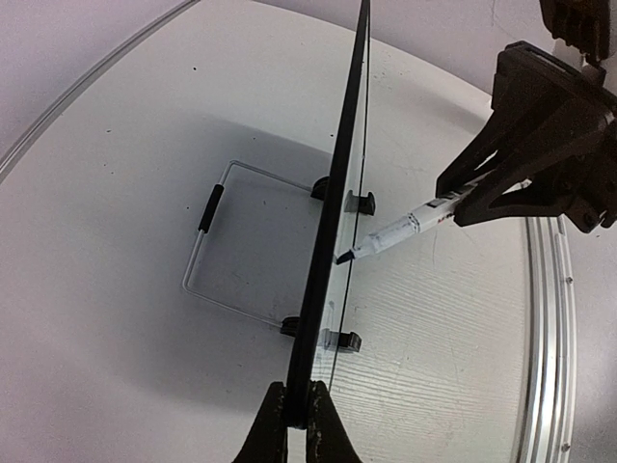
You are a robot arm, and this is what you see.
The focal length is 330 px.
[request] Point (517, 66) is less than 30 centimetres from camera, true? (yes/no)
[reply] yes
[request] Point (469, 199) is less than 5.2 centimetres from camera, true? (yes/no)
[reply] no
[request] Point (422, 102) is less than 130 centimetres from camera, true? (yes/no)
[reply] yes
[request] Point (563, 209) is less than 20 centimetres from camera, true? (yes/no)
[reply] yes
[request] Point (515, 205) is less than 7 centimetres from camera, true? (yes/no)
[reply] no
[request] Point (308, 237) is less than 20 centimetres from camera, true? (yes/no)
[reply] no
